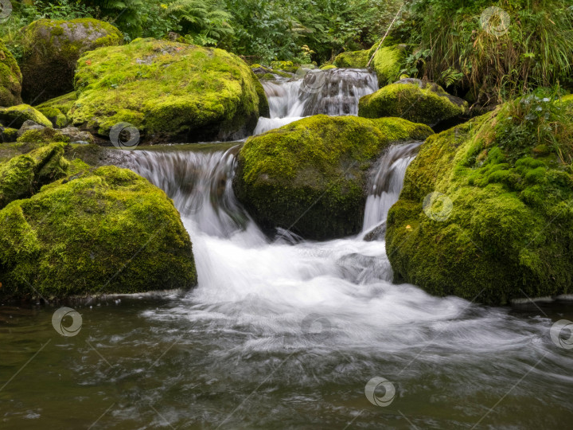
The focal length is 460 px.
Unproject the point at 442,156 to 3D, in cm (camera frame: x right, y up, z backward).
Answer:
(182, 68, -524)

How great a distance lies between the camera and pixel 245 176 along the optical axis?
6.58 m

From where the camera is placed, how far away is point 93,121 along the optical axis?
8868 mm

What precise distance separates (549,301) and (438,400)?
2226mm

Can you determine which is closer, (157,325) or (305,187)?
(157,325)

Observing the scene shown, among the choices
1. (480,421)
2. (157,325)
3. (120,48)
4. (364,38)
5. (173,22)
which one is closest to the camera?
(480,421)

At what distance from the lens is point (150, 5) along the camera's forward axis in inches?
575

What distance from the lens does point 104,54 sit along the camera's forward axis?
10749 mm

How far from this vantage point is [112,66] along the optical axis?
10271mm

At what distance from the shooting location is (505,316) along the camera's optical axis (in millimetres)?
3940

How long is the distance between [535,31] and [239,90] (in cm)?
568

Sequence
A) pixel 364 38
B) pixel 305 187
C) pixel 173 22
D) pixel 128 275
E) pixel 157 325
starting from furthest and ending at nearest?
1. pixel 364 38
2. pixel 173 22
3. pixel 305 187
4. pixel 128 275
5. pixel 157 325

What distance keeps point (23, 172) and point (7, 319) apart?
174cm

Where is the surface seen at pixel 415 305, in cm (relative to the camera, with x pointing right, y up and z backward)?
(124, -87, -436)

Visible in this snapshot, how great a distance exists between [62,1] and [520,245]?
1423 centimetres

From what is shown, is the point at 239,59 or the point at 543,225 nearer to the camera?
the point at 543,225

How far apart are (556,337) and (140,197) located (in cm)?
412

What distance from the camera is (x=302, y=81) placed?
41.4 feet

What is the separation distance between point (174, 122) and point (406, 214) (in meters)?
5.58

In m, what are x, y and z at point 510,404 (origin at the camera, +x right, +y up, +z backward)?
(1.25, -1.06, -2.52)

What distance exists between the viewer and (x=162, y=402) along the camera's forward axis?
2541 millimetres

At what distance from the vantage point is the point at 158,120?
29.4 ft

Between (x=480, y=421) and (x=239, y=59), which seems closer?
(x=480, y=421)
